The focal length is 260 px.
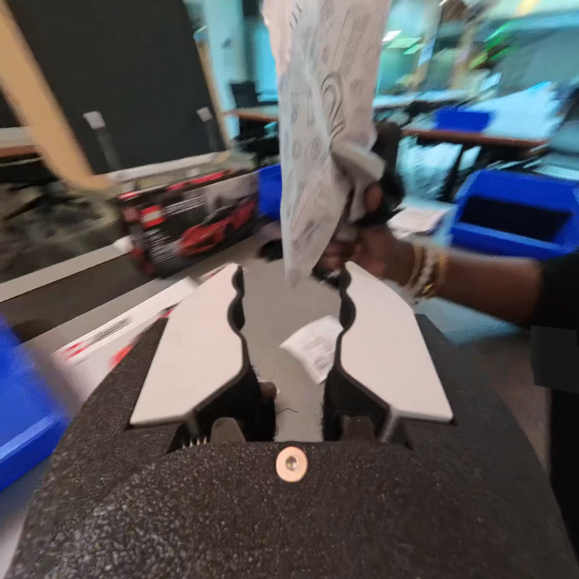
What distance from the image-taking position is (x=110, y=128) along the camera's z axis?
0.42m

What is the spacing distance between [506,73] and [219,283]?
6.25m

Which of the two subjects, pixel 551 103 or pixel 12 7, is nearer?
pixel 12 7

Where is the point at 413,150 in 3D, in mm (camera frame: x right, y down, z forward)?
(1904, -2131, 3936)

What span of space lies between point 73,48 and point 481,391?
0.60m

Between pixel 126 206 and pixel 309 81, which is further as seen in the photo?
pixel 126 206

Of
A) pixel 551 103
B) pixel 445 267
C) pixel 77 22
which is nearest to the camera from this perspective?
pixel 445 267

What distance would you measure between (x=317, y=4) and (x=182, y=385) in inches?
6.75

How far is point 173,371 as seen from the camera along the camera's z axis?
0.07 m

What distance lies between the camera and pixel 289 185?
14.8 cm

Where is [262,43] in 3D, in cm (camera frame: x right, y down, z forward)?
(-47.2, -437.0, 454.2)

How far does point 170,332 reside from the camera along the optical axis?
0.283ft

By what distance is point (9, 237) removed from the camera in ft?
6.74

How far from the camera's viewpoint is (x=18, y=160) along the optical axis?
1.22 m

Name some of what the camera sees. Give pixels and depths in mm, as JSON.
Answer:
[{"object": "grey table", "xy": [277, 308], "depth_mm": 415}, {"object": "small white paper slip", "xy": [313, 345], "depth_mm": 352}, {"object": "white paper bag", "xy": [318, 106], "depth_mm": 139}, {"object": "white box", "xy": [116, 339], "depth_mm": 361}]

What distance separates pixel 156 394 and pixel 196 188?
44.5cm

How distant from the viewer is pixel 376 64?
6.45 inches

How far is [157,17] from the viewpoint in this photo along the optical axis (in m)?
0.44
